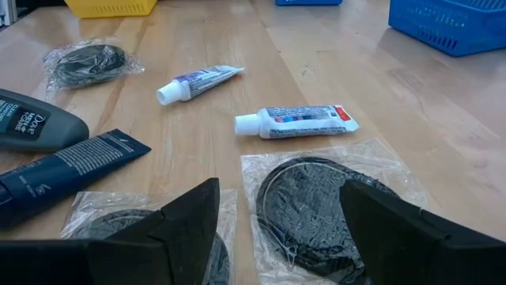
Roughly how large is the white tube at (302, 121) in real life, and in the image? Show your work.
True size ≈ 10.2 cm
Edge pixels: (235, 124), (353, 120)
Apparent size = sqrt((353 - 235)^2 + (124 - 120)^2) = 118 px
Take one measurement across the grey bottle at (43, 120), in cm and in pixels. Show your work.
True size ≈ 4.0 cm
Edge pixels: (40, 151), (45, 102)
Apparent size = sqrt((45 - 40)^2 + (151 - 102)^2) = 49 px
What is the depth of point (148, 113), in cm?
24.3
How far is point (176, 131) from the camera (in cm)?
22.4
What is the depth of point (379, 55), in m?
0.332
